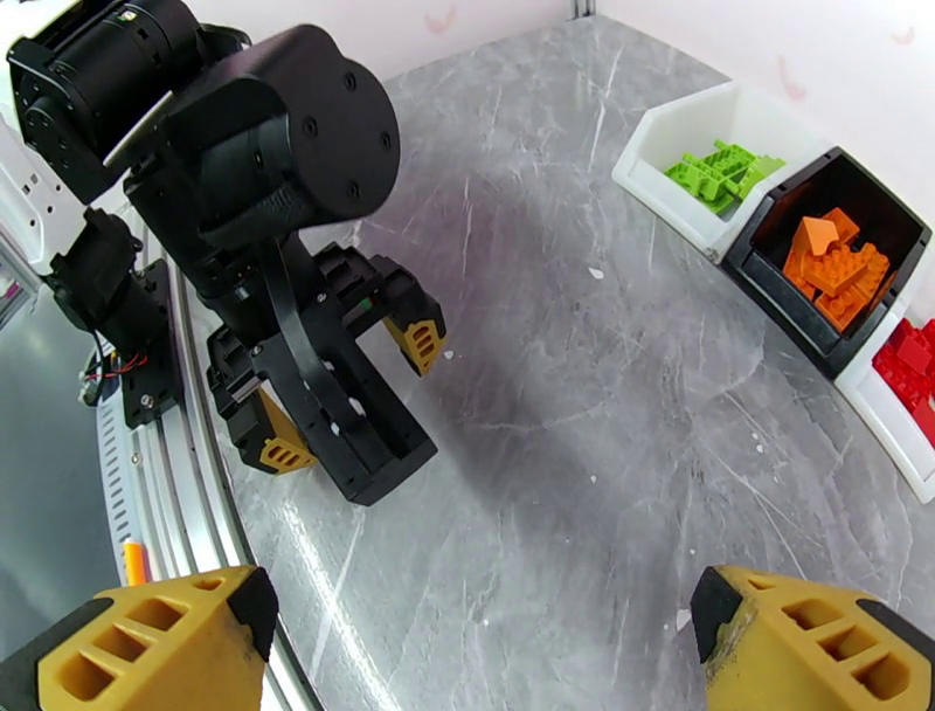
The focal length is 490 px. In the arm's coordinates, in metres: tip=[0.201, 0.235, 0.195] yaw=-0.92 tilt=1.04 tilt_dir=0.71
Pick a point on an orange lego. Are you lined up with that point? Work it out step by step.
Orange lego: pixel (845, 226)
Going straight down, the gripper lands at: (520, 620)
Offset right in the image ≈ 0.313 m
Offset up in the image ≈ 0.268 m
Image right, in the arm's axes = (cos(yaw), sin(yaw)) = (cos(-0.92), sin(-0.92)) = (0.606, -0.796)
Image up, in the arm's axes = (-sin(yaw), cos(yaw)) = (0.796, 0.606)
Move = offset right · image right + offset up · image up = 0.313 · (0.606, -0.796) + 0.268 · (0.796, 0.606) = (0.403, -0.087) m
Goal = tip + move = (0.201, 0.235) + (0.403, -0.087) = (0.604, 0.148) m
Length of the move = √(0.403² + (-0.087)²) = 0.412 m
Lined up (within 0.02 m)? 0.412 ≥ 0.02, so no
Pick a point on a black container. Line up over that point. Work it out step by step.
Black container: pixel (836, 181)
Going straight down, the gripper lands at: (520, 620)
Offset right in the image ≈ 0.307 m
Offset up in the image ≈ 0.298 m
Image right, in the arm's axes = (cos(yaw), sin(yaw)) = (cos(-0.92), sin(-0.92)) = (0.606, -0.796)
Image up, in the arm's axes = (-sin(yaw), cos(yaw)) = (0.796, 0.606)
Move = offset right · image right + offset up · image up = 0.307 · (0.606, -0.796) + 0.298 · (0.796, 0.606) = (0.423, -0.064) m
Goal = tip + move = (0.201, 0.235) + (0.423, -0.064) = (0.624, 0.171) m
Length of the move = √(0.423² + (-0.064)²) = 0.428 m
Lined up to begin with (within 0.02 m)? 0.428 ≥ 0.02, so no
